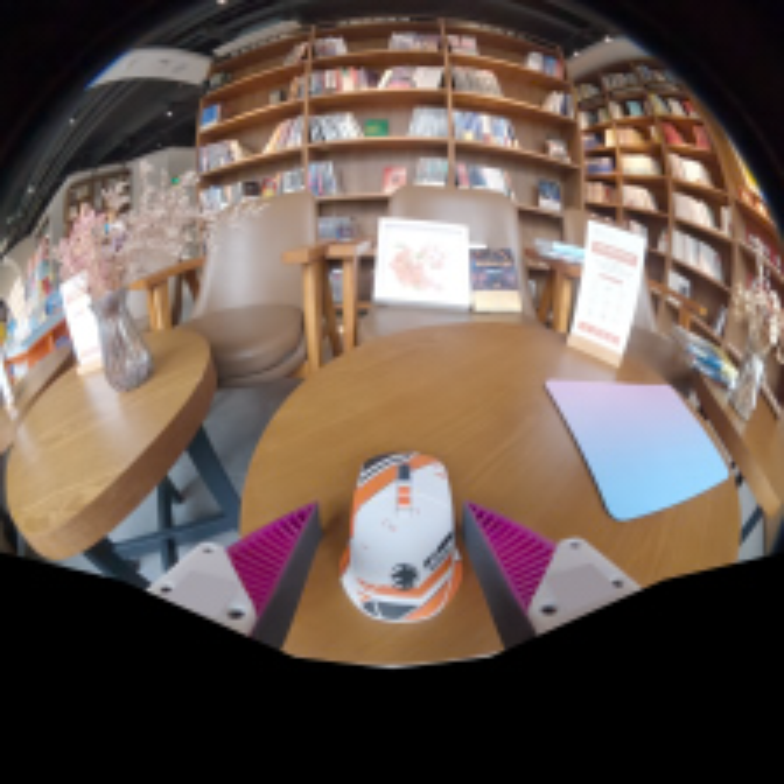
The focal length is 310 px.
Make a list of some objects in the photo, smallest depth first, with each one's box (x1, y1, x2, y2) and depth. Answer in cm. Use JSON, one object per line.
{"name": "white sign stand", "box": [567, 220, 648, 368], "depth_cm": 33.3}
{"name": "dark book", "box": [469, 248, 522, 312], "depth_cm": 84.6}
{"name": "brown leather chair", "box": [360, 186, 536, 343], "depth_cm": 86.4}
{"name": "white framed picture", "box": [374, 217, 472, 312], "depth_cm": 86.4}
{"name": "brown leather chair", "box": [182, 192, 318, 388], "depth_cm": 94.1}
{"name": "dark book", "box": [539, 178, 564, 210], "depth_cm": 146.6}

